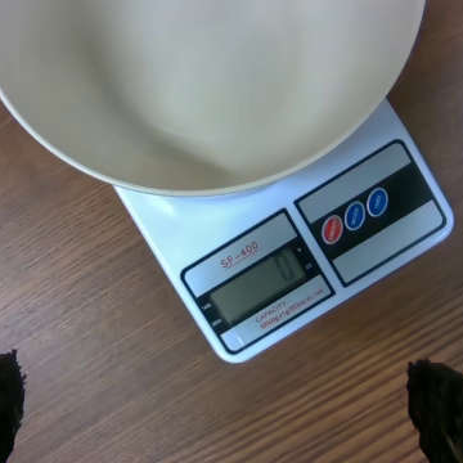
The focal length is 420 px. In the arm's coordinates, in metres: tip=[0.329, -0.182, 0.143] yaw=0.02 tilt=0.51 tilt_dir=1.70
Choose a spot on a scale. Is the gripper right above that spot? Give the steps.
Scale: pixel (378, 205)
Spot straight below the gripper: (237, 306)
Error right in the image ≈ 0.076 m
Error up in the image ≈ 0.055 m
Image right, in the arm's axes = (cos(yaw), sin(yaw)) = (cos(0.02), sin(0.02)) = (1.000, 0.020)
Image up, in the arm's axes = (-sin(yaw), cos(yaw)) = (-0.020, 1.000)
Move = error right × image right + error up × image up = 0.076 × (1.000, 0.020) + 0.055 × (-0.020, 1.000) = (0.075, 0.057) m
Goal = tip + move = (0.329, -0.182) + (0.075, 0.057) = (0.404, -0.125) m
Distance to move = √(0.075² + 0.057²) = 0.094 m
Lined up (within 0.02 m)? 0.094 ≥ 0.02, so no
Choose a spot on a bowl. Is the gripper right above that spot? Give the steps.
Bowl: pixel (198, 77)
Spot straight below the gripper: (237, 306)
Error right in the image ≈ -0.021 m
Error up in the image ≈ 0.117 m
Image right, in the arm's axes = (cos(yaw), sin(yaw)) = (cos(0.02), sin(0.02)) = (1.000, 0.020)
Image up, in the arm's axes = (-sin(yaw), cos(yaw)) = (-0.020, 1.000)
Move = error right × image right + error up × image up = -0.021 × (1.000, 0.020) + 0.117 × (-0.020, 1.000) = (-0.023, 0.117) m
Goal = tip + move = (0.329, -0.182) + (-0.023, 0.117) = (0.306, -0.065) m
Distance to move = √((-0.023)² + 0.117²) = 0.119 m
Lined up (within 0.02 m)? 0.119 ≥ 0.02, so no
